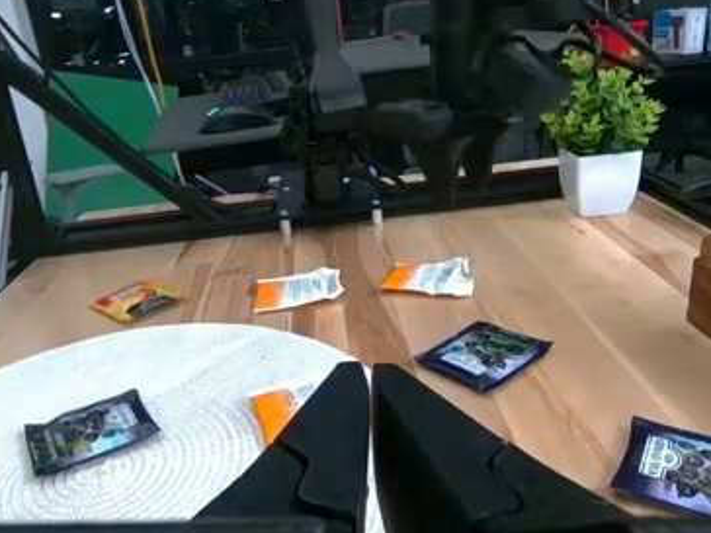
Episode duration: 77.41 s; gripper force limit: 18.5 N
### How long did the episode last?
The episode lasted 77.41 s.

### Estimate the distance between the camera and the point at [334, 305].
~0.544 metres

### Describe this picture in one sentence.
A dark gripper reaches over a table where several small packets lie scattered, some on a round white mat, with a leafy green plant and office equipment behind.

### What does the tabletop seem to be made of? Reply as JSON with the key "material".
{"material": "wood"}

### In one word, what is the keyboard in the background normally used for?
Typing

